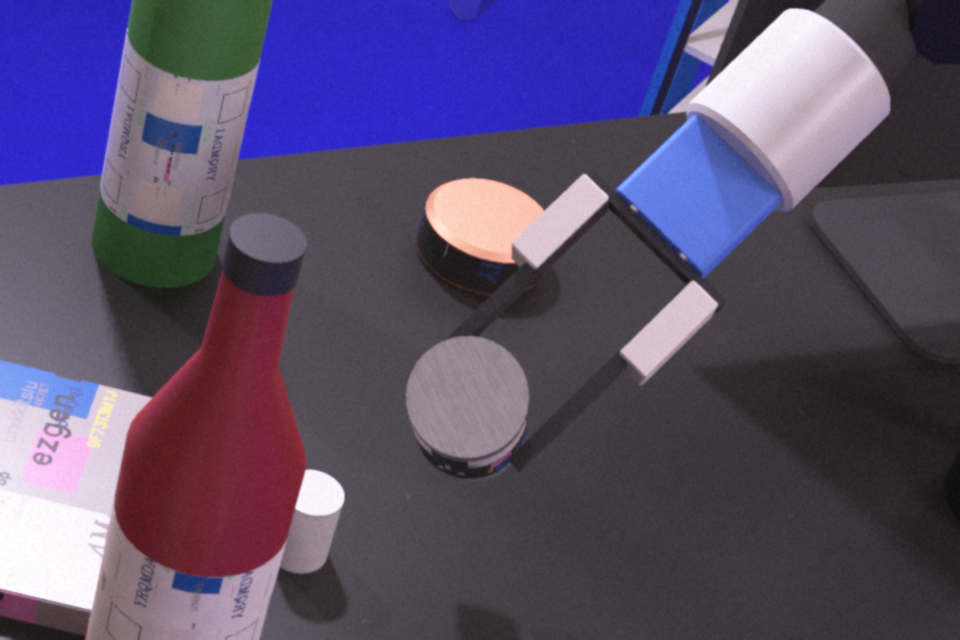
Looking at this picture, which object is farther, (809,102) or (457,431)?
(809,102)

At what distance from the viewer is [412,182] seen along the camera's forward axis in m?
1.359

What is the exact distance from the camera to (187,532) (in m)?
0.824

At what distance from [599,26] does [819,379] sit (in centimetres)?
224.7

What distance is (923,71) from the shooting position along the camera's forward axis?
1.267 metres

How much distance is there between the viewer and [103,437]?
1.075 meters

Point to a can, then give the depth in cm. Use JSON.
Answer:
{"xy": [474, 232], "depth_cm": 127.3}

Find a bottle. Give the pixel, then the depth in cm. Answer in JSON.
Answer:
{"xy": [211, 465], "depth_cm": 81.1}

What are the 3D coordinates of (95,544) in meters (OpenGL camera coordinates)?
(-0.193, -0.113, -1.016)

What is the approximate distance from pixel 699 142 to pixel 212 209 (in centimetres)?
32.6

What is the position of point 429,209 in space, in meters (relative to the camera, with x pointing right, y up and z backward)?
(-0.032, 0.070, -1.284)

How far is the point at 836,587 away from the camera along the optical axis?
1.159 meters

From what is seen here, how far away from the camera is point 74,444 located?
106.6 centimetres

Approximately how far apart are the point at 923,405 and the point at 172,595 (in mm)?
628

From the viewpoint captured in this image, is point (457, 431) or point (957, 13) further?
point (957, 13)

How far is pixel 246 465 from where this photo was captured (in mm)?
815

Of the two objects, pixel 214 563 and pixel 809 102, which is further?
pixel 809 102

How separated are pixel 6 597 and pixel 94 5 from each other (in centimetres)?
227.1

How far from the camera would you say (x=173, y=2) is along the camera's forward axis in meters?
1.093
